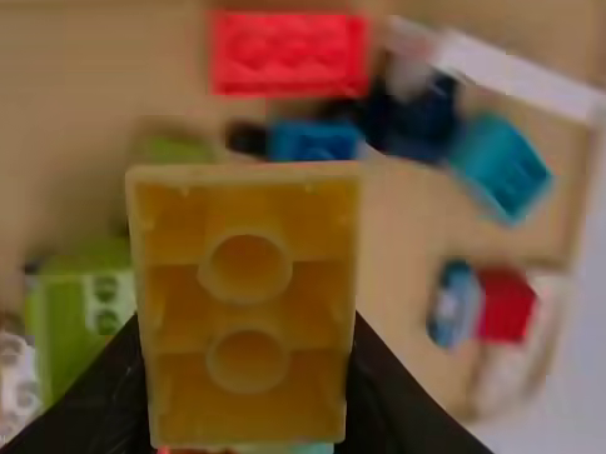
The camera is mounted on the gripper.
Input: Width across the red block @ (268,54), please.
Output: Roughly 3.3 cm
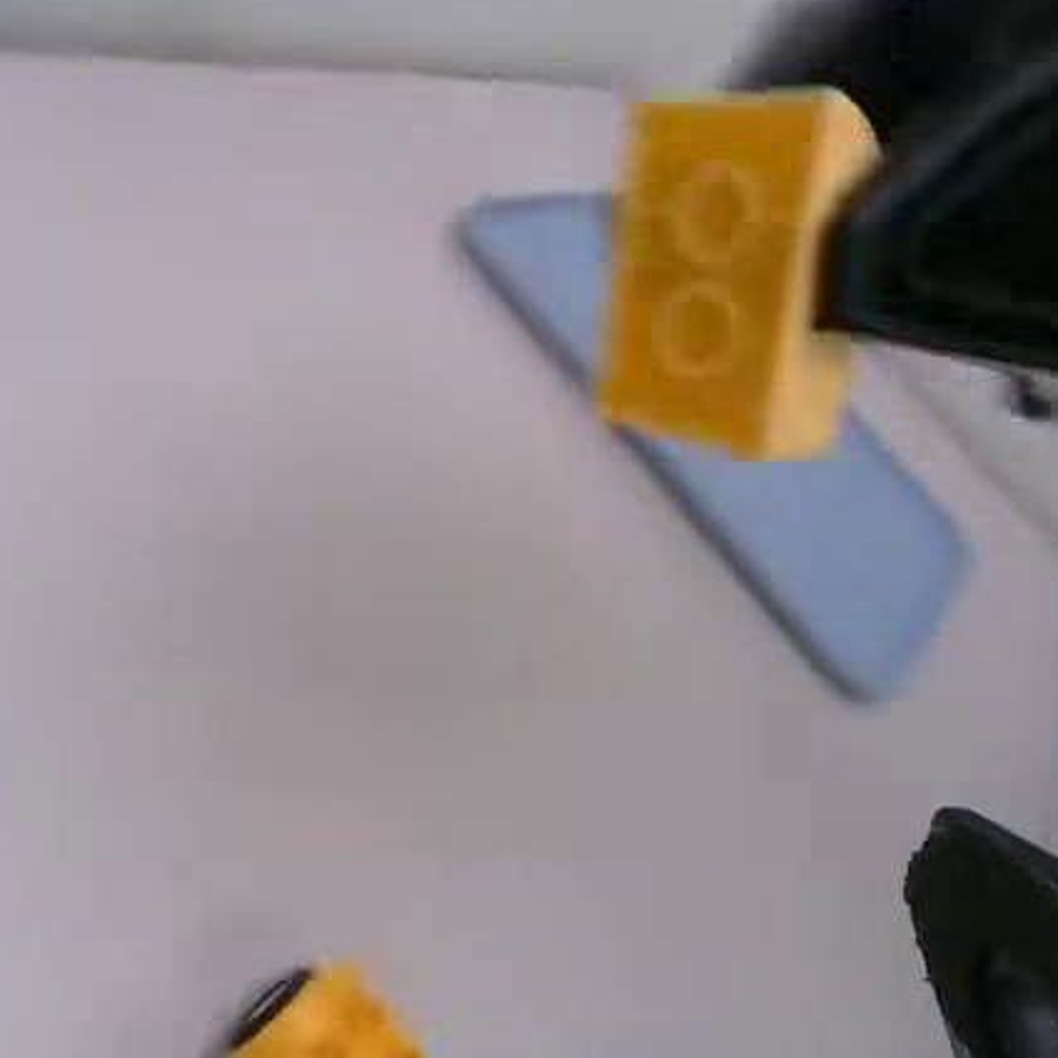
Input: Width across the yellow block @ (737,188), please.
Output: Roughly 2.8 cm
